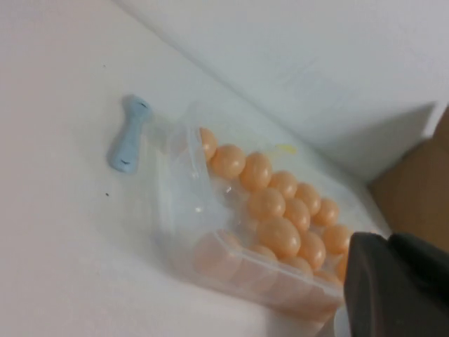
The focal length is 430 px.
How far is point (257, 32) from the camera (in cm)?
72.5
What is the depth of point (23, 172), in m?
0.327
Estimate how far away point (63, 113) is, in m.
0.406
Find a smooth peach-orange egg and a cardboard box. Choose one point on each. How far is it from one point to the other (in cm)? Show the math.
Smooth peach-orange egg: pixel (228, 161), depth: about 49.3 cm
Cardboard box: pixel (410, 193), depth: about 86.3 cm
Difference in the image plane: about 37.2 cm
Depth difference = 86.3 - 49.3 = 37.0 cm
Distance = sqrt(difference in the image plane^2 + depth difference^2) = sqrt(37.2^2 + 37.0^2) = 52.5 cm
